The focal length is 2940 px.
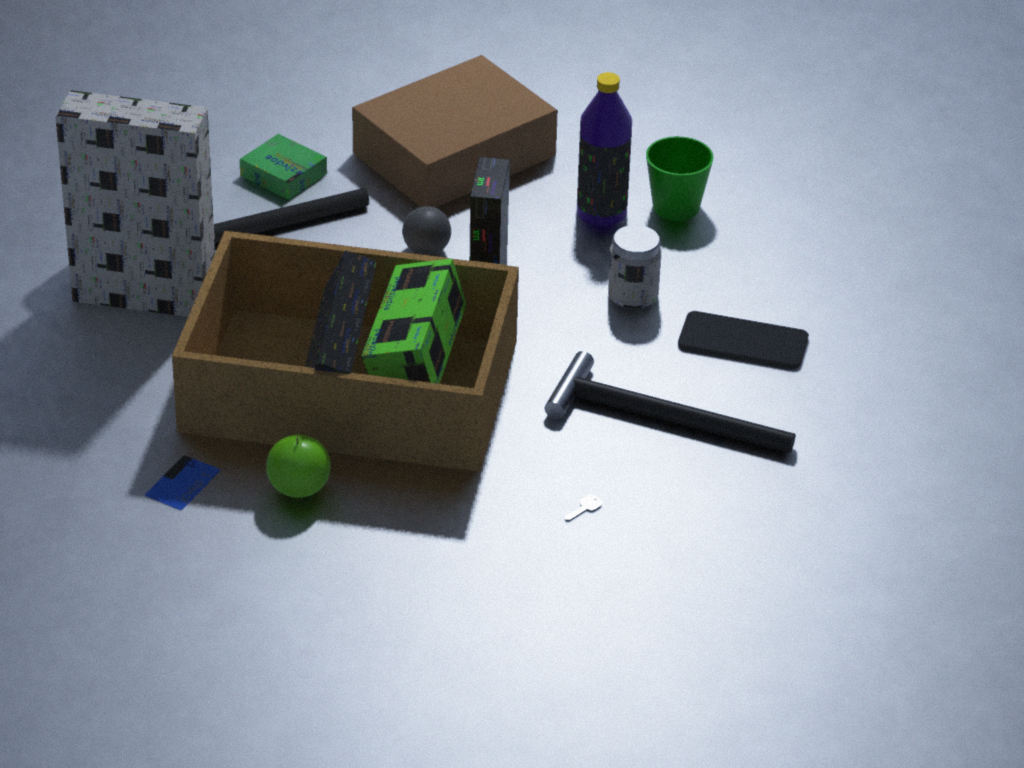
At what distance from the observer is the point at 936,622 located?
338.9cm

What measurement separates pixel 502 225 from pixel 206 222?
37.6 cm

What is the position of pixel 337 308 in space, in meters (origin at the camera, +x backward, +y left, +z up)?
(-3.569, 0.212, 0.092)

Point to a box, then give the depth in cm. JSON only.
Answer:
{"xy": [341, 315], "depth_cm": 356.6}

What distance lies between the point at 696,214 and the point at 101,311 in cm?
81.6

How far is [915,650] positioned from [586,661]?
0.38m

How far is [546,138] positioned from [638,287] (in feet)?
1.18

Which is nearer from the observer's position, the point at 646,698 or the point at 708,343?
the point at 646,698

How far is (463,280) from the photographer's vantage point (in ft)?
12.19

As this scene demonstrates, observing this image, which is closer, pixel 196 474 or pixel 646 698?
pixel 646 698

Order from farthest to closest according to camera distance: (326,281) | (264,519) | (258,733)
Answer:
1. (326,281)
2. (264,519)
3. (258,733)

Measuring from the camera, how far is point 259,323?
378.8 cm

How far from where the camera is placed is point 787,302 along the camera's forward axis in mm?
3851

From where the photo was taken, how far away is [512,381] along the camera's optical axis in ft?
12.18

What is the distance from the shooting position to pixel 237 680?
3293mm

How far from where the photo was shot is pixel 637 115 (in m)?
4.18

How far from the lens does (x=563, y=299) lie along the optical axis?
3.85 m

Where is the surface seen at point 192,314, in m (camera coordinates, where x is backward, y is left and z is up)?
(-3.610, 0.392, 0.085)
